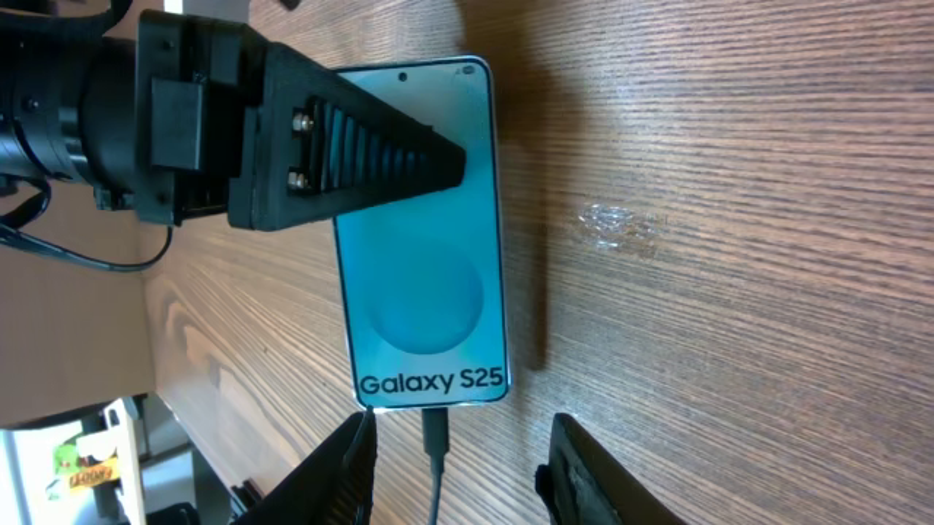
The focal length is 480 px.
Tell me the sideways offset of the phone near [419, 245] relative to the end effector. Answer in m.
0.018 m left

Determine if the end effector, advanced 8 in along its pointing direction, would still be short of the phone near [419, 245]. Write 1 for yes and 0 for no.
0

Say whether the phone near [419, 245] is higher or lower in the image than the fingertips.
higher

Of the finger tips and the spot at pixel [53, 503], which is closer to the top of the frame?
the finger tips

